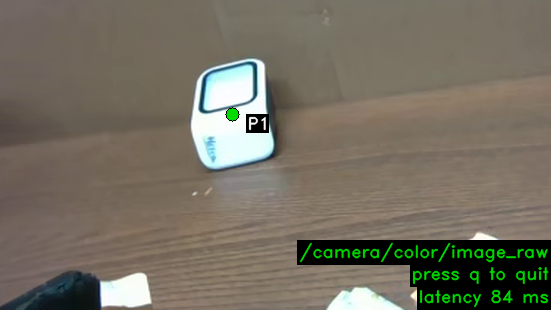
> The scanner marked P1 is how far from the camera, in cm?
roughly 54.0 cm
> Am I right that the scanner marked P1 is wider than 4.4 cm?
yep
